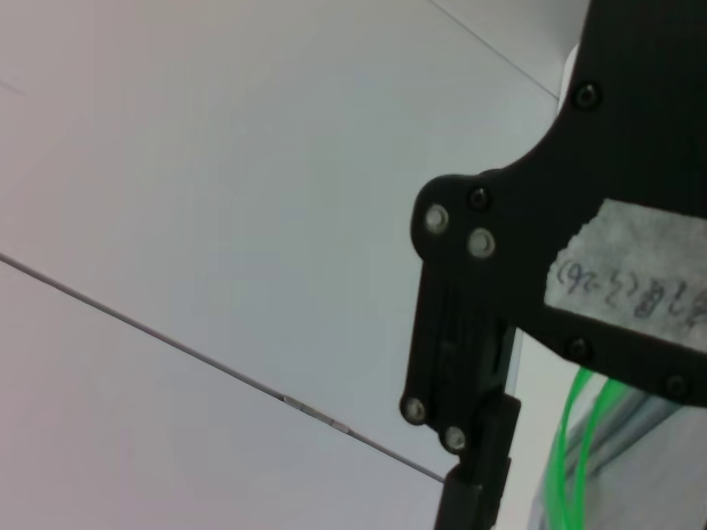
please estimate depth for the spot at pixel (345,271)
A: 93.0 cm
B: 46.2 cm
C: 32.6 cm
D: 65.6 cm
B
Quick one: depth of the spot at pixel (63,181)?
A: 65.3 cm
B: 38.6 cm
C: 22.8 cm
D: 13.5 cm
B
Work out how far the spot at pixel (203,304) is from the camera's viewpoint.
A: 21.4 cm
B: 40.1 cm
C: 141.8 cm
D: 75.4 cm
B
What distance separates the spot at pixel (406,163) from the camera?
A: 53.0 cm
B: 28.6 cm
A
